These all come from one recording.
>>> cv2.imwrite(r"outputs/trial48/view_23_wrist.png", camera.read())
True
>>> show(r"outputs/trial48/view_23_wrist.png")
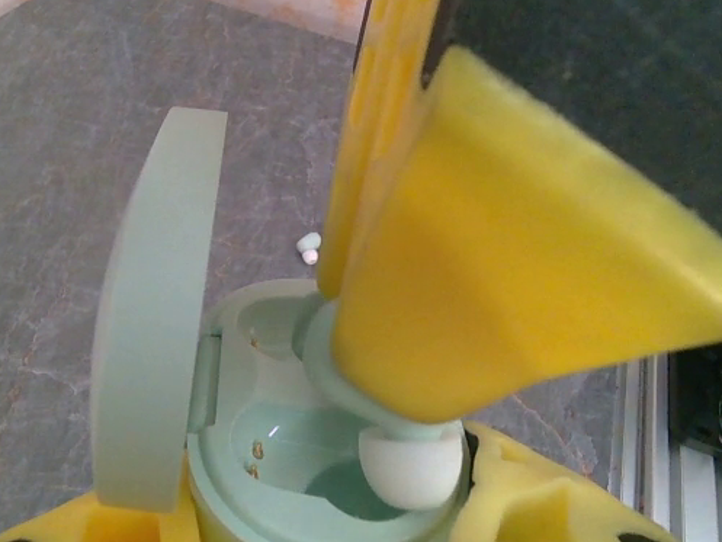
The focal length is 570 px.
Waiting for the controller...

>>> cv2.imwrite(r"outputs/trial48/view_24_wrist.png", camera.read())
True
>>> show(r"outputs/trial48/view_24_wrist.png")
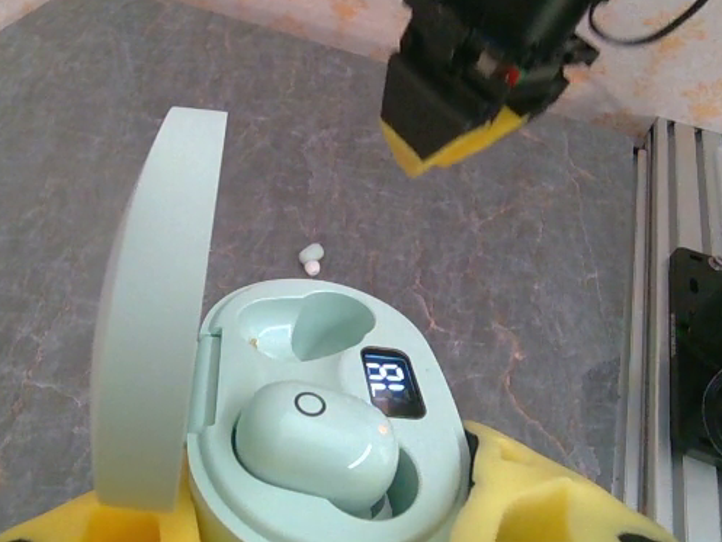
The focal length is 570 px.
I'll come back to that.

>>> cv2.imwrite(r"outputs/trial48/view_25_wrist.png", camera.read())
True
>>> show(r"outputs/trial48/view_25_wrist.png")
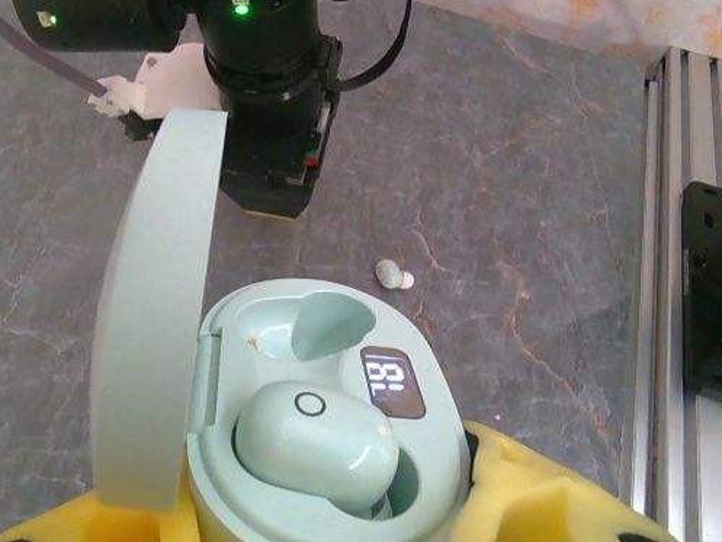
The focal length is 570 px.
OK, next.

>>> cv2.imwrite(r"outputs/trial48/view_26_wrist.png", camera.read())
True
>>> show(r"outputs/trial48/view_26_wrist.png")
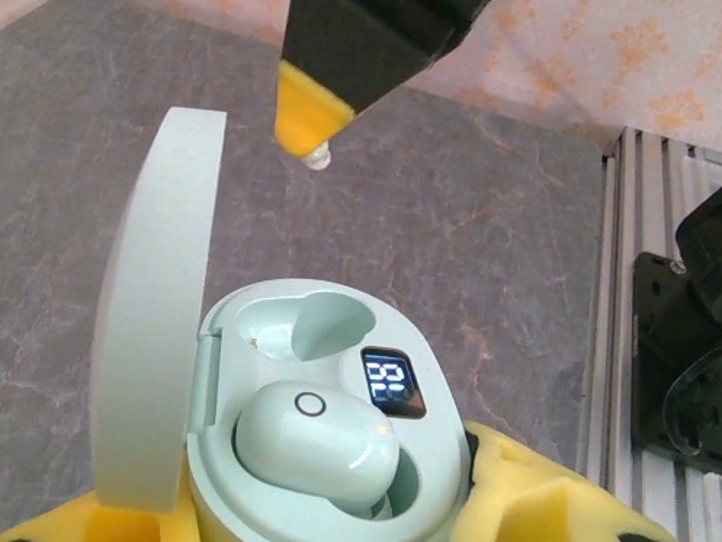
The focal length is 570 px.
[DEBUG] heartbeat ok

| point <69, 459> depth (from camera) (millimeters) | 347 |
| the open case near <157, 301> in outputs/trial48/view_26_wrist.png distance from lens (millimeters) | 59 |
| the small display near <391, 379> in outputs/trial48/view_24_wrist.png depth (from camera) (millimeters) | 89 |
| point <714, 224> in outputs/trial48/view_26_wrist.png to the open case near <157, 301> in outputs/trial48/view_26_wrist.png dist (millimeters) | 421 |
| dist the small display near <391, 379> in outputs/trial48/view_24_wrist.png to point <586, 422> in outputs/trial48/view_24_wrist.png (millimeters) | 368 |
